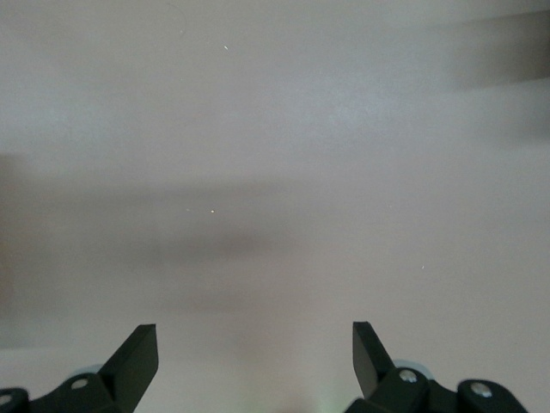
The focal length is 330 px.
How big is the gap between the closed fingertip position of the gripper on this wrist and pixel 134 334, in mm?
59

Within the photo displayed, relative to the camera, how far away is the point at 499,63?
52.2 cm

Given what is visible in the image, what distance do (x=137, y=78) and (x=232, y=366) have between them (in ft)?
1.846

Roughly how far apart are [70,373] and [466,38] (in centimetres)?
96.2

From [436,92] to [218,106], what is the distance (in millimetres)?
358

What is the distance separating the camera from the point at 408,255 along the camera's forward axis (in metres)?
0.594

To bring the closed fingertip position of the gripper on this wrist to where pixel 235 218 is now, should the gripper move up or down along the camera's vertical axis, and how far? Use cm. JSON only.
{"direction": "up", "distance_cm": 4.0}

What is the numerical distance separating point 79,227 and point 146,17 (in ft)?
1.271

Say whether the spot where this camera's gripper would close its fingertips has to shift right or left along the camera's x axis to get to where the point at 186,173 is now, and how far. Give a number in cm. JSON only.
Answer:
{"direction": "left", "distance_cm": 14.9}

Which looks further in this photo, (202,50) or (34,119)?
(34,119)

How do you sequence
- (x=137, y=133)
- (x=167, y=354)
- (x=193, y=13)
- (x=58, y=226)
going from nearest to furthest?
(x=193, y=13)
(x=137, y=133)
(x=58, y=226)
(x=167, y=354)

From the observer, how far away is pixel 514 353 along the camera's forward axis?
2.041ft

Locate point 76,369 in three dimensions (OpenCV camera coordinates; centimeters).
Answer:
(-41.5, 33.3, 67.9)

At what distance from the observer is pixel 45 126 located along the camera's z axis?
579 millimetres

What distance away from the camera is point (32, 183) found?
0.602 metres

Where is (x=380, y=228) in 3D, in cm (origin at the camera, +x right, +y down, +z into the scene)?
(18.2, 3.6, 58.7)

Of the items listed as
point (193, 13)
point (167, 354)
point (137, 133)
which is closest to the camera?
point (193, 13)

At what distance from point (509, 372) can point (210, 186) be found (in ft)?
2.185

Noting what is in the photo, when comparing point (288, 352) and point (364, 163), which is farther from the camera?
point (288, 352)

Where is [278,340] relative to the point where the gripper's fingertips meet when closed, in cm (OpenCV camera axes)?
(1.4, 19.6, 47.7)

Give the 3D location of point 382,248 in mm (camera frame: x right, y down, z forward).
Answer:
(189, 72, 594)

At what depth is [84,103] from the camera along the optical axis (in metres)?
0.568

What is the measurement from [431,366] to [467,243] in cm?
25.2

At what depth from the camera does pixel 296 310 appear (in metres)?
0.626

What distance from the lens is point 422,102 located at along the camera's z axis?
54.1cm

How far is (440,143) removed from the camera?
0.552 meters

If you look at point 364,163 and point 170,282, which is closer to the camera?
point 364,163
